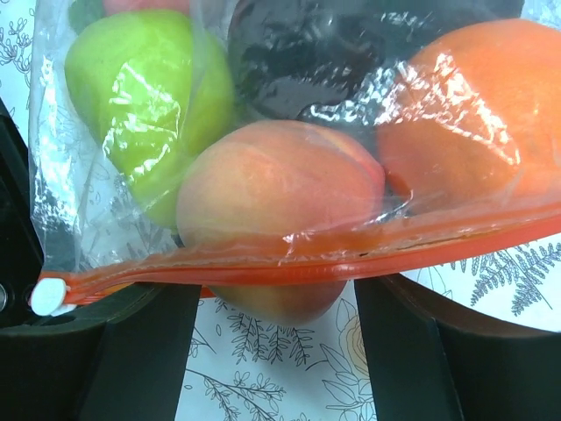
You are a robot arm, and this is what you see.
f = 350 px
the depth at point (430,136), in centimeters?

13.3 centimeters

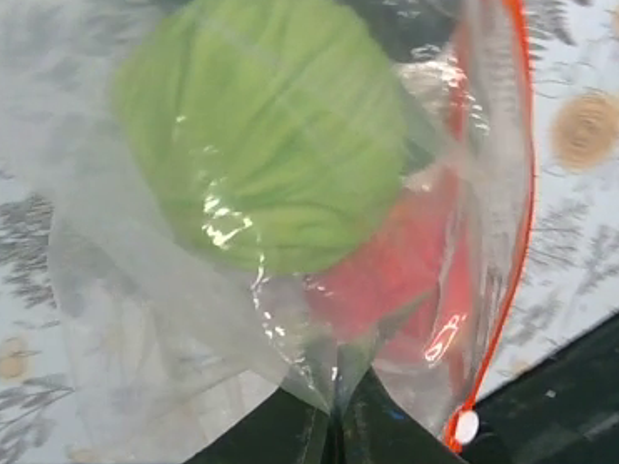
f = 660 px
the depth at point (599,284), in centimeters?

36.6 centimeters

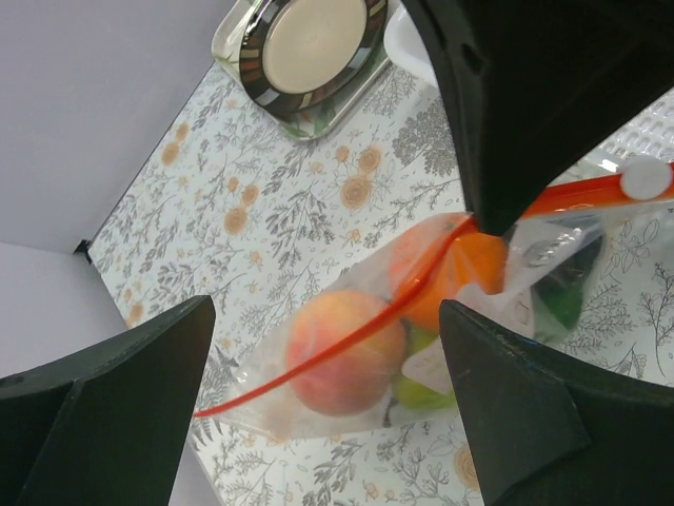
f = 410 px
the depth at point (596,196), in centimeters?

15.1 centimeters

